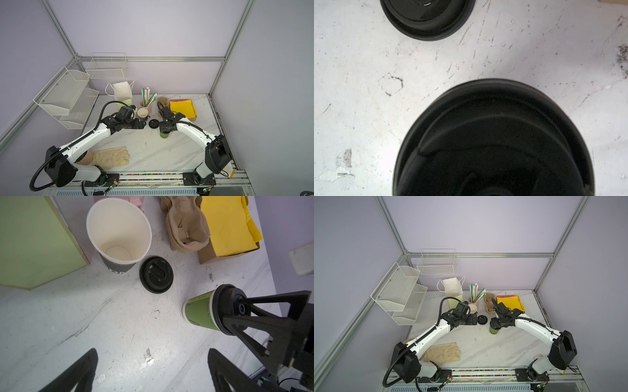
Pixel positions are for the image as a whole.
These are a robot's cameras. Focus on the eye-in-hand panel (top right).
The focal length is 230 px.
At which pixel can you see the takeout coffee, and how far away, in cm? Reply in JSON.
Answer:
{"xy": [486, 122], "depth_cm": 8.2}

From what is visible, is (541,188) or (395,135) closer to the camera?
(541,188)

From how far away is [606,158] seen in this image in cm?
19.8

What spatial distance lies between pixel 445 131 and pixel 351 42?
190 millimetres

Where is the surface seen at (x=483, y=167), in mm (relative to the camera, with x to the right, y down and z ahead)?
(5, 23, 83)

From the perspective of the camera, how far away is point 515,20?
19.5 cm

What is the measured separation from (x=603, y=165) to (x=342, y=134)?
0.826 feet

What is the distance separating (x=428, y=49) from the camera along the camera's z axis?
21.4cm

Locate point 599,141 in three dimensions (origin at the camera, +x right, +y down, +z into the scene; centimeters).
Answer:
(11.6, 3.6, 19.7)

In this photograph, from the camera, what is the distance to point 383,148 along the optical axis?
23.8cm

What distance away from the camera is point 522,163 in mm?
82

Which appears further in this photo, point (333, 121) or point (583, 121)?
point (333, 121)

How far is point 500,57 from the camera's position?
20.2 centimetres

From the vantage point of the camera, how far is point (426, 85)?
22.0 cm

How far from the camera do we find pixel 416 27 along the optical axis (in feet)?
0.639

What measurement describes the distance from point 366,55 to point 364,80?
0.023 meters

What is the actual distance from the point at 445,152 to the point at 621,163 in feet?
0.611

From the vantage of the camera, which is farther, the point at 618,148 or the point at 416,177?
the point at 618,148
